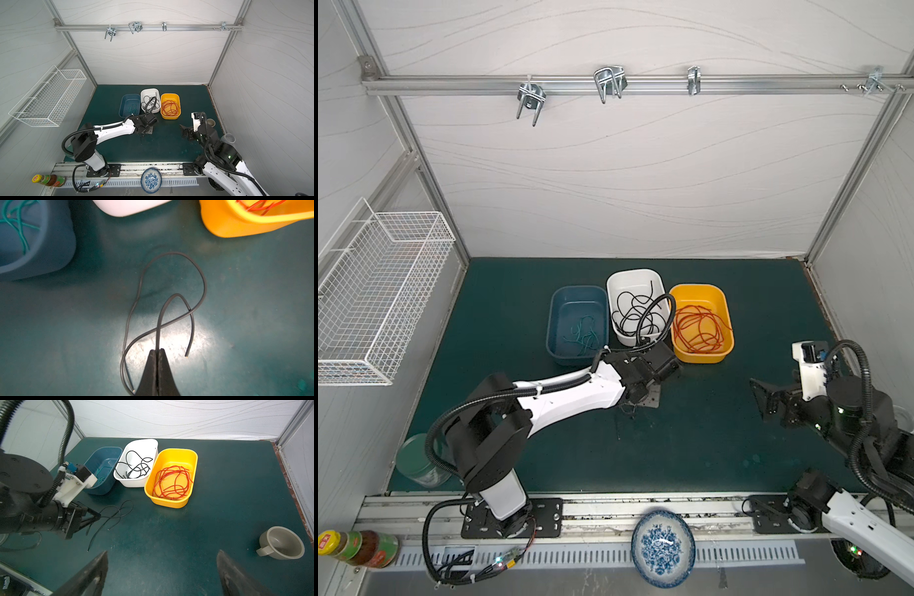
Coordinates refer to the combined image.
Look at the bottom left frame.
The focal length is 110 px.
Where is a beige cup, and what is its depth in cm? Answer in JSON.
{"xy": [282, 544], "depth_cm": 27.5}
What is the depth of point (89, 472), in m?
0.26
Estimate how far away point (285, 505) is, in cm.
34.2
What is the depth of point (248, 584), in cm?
6.2
